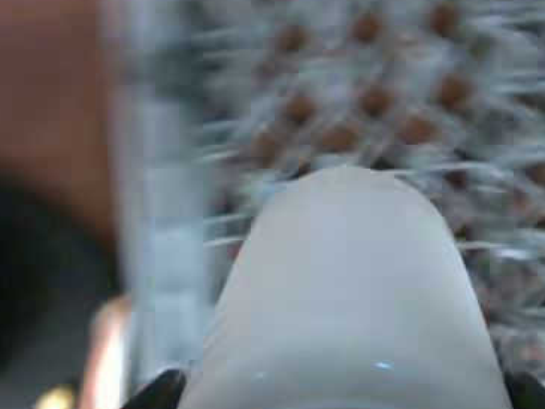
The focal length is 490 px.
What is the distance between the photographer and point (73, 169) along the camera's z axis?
15.78 inches

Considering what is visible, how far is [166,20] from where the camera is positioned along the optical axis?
36.6cm

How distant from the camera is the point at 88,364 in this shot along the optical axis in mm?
378

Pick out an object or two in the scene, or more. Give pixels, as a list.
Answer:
- white cup [347,297]

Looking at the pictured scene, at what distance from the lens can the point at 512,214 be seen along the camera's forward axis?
318 mm

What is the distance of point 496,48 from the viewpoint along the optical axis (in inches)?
12.83

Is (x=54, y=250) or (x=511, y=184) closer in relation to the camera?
(x=511, y=184)

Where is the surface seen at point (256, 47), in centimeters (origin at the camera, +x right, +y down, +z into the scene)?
(-1.0, -11.4, 36.1)

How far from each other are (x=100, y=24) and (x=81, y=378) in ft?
0.897

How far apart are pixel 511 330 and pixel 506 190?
98 millimetres

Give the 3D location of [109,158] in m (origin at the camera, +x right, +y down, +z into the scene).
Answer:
(-0.123, -0.035, 0.395)

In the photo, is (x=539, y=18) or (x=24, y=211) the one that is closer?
(x=539, y=18)

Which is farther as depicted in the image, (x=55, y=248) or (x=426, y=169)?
(x=55, y=248)

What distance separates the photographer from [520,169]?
31.9 cm

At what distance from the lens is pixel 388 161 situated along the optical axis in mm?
338

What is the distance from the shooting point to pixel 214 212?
0.359m

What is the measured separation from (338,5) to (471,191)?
0.542ft

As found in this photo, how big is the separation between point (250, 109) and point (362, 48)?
0.302ft
